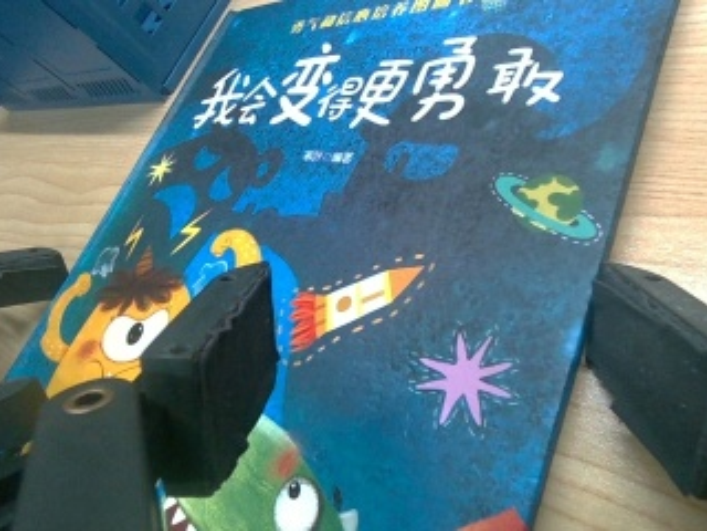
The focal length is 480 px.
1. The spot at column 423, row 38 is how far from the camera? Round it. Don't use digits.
Seventeen centimetres
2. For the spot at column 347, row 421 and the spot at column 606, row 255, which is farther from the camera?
The spot at column 347, row 421
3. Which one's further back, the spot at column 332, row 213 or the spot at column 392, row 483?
The spot at column 332, row 213
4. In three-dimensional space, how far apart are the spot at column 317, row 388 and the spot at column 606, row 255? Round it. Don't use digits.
Eight centimetres
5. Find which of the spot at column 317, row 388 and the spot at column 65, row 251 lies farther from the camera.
The spot at column 65, row 251
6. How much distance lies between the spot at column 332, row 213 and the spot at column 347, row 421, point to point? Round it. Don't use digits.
Seven centimetres
